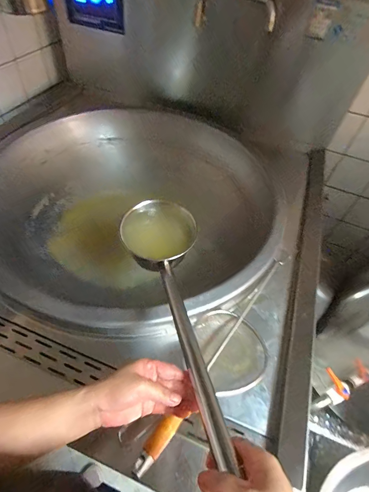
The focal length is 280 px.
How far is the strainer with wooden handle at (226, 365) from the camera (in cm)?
49.8
